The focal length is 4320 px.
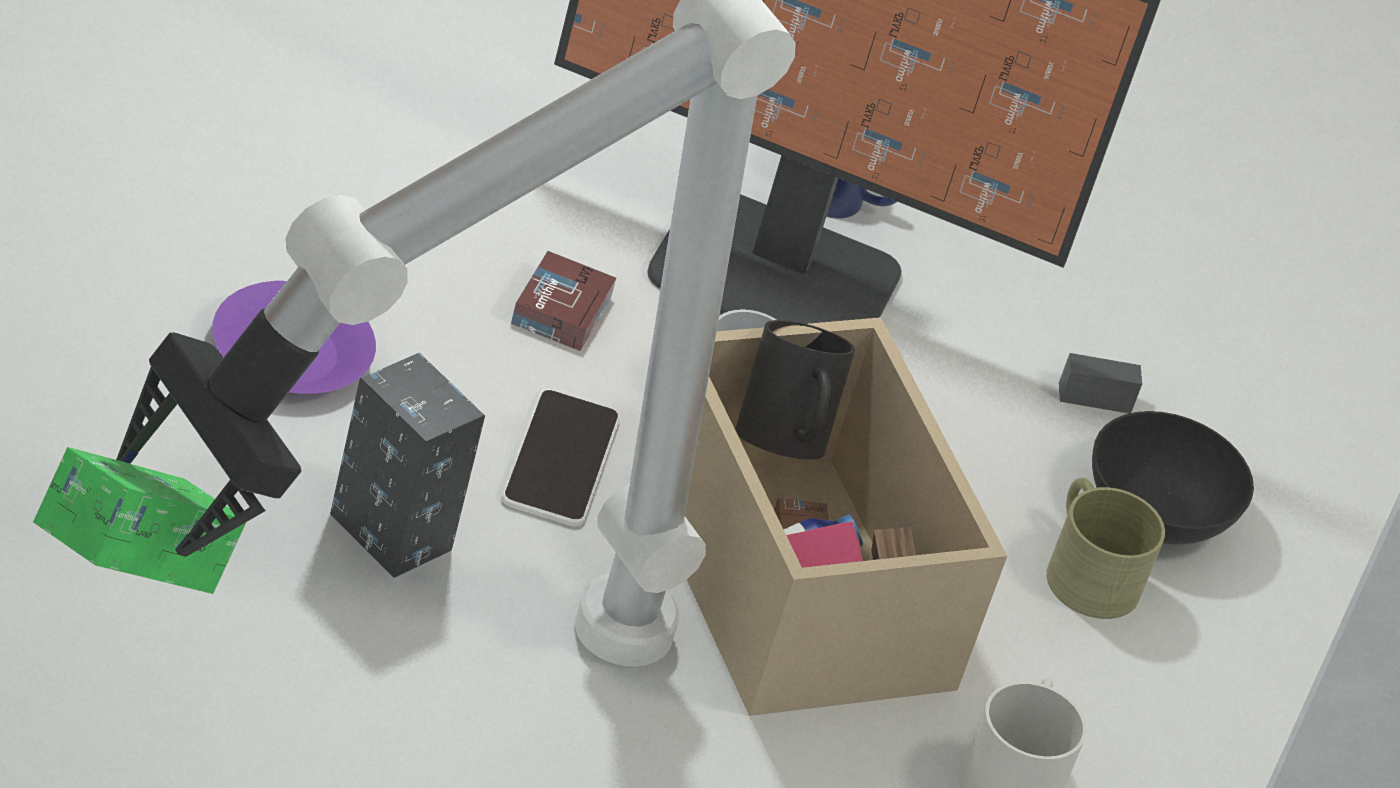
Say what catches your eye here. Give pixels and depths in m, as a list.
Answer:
- box (133, 520): 3.240 m
- bowl (1175, 472): 4.052 m

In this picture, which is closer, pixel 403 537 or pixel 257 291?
pixel 403 537

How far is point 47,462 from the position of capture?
3762 millimetres

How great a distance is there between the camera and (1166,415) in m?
4.041

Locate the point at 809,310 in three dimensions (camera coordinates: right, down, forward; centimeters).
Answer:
(10.4, -7.9, 411.3)

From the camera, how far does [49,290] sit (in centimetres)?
392.2

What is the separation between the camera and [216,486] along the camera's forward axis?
3.785 m

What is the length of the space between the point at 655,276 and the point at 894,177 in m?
0.251

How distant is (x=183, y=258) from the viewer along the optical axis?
13.098ft

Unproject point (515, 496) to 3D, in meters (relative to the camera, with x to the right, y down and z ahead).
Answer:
(-0.164, 0.091, 3.844)

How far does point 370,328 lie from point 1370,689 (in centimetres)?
142.7

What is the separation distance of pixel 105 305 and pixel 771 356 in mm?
620

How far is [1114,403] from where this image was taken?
4110 mm

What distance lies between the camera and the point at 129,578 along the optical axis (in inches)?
144.98

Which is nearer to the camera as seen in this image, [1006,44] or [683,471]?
[683,471]

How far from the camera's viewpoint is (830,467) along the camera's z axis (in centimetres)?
396.9

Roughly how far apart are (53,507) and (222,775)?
14.52 inches

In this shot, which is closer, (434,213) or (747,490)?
(434,213)
